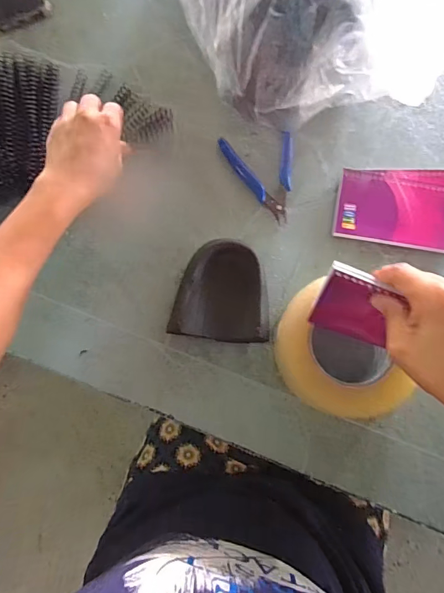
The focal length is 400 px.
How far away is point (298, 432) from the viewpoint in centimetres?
39.9

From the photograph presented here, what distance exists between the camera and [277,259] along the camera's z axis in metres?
0.435

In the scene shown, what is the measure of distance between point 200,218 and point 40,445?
1.147 metres

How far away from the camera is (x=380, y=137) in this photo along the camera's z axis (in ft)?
1.542

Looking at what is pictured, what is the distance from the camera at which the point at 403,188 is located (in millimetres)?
444

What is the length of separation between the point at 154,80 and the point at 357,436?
0.467 metres

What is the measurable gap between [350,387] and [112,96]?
0.427 meters

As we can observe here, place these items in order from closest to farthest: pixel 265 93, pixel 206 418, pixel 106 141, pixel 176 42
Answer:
1. pixel 106 141
2. pixel 206 418
3. pixel 265 93
4. pixel 176 42

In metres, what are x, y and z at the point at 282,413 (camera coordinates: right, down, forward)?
(0.061, 0.117, 0.404)

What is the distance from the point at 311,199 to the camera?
45.2cm

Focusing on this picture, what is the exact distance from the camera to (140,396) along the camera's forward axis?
1.340ft

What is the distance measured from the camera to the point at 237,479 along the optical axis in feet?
1.684

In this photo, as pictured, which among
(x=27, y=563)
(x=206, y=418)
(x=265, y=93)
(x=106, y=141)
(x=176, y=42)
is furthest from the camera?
(x=27, y=563)

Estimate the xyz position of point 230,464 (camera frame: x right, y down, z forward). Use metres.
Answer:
(0.011, 0.220, 0.526)

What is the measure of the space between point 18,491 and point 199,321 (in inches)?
46.43

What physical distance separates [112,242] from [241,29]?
27.5 centimetres

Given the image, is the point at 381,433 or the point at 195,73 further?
the point at 195,73

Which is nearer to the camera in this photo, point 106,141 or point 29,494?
point 106,141

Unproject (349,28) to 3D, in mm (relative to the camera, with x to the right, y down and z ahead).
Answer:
(127, -266, 399)

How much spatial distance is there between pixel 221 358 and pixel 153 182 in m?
0.212

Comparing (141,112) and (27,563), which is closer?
(141,112)

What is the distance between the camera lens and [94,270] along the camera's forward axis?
443 millimetres

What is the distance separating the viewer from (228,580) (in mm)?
289
